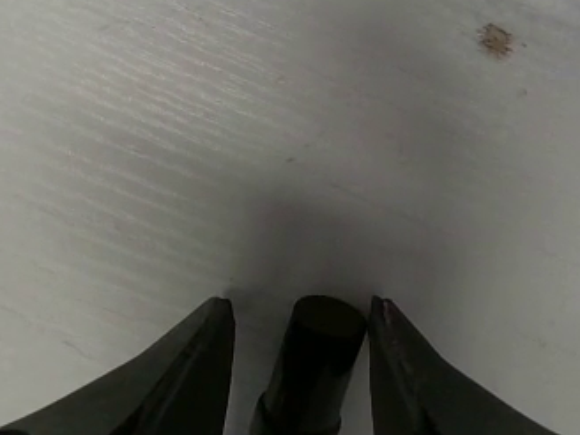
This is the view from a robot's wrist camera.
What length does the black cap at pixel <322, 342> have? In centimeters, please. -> I make the black cap at pixel <322, 342> about 2.9cm.
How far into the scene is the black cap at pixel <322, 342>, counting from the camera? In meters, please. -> Approximately 0.135m.
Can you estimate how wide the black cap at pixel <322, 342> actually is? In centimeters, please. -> I'd say 1.5cm.
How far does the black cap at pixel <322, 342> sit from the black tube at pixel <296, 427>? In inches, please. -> About 0.8in, straight-line.
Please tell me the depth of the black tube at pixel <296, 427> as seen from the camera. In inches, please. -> Roughly 5.6in from the viewpoint.
